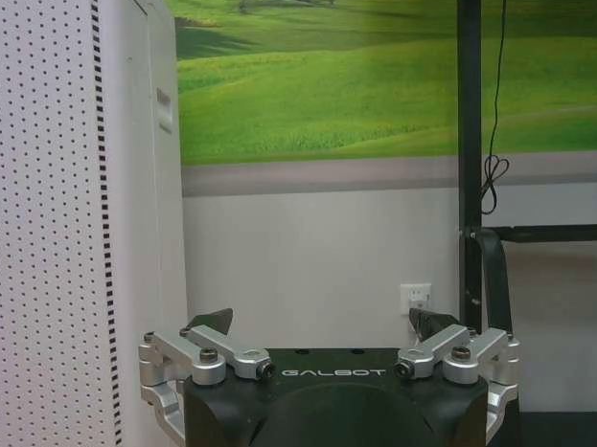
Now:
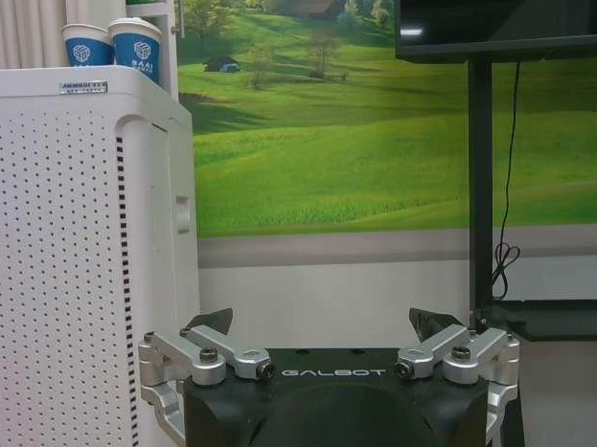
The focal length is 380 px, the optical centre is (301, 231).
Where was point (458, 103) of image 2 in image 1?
[447, 28]
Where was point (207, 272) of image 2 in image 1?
[192, 201]
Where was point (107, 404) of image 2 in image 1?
[81, 279]
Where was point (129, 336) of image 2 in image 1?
[105, 207]
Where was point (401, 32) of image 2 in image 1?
out of view
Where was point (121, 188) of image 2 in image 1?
[96, 50]
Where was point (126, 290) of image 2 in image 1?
[102, 158]
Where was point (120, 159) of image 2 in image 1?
[95, 20]
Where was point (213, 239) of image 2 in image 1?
[198, 167]
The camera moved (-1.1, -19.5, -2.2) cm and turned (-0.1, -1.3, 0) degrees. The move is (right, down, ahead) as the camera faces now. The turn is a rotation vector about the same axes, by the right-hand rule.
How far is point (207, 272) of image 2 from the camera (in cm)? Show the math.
In image 1: (192, 201)
Lens distortion: small
Without the rotation = (192, 201) rotated by (0.1, 1.3, 0) degrees = (201, 201)
Disparity in y = 201 - 272 = -71 px
Pixels from centre = 201 - 231 = -30 px
Depth = (focal length × move down - pixels from centre × move ahead) / disparity = (380 × (-19.5) - (-30) × (-2.2)) / (-71) = (-7410 - 66) / (-71) = -7476 / (-71) = 105.3 cm
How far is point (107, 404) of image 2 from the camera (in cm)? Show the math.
In image 1: (81, 279)
Lens distortion: small
Without the rotation = (81, 279) rotated by (0.1, 1.3, 0) degrees = (92, 278)
Disparity in y = 278 - 404 = -126 px
Pixels from centre = 278 - 231 = 47 px
Depth = (focal length × move down - pixels from centre × move ahead) / disparity = (380 × (-19.5) - 47 × (-2.2)) / (-126) = (-7410 - (-103.4)) / (-126) = -7306.6 / (-126) = 58.0 cm
